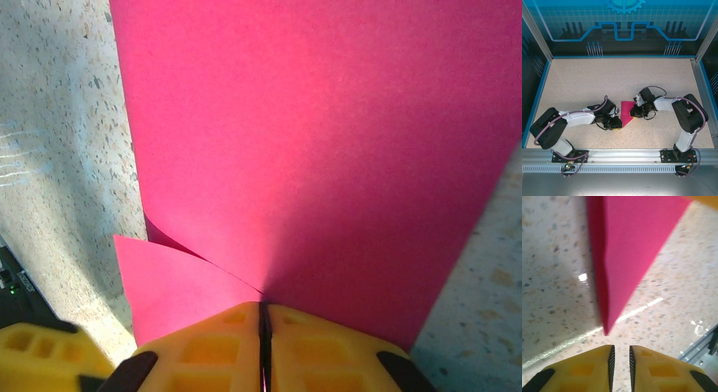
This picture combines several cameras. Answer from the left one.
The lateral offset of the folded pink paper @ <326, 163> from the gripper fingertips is 1.2 cm to the right.
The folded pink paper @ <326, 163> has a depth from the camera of 6.6 cm.
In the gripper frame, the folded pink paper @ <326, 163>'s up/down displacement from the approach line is 5.0 cm up.
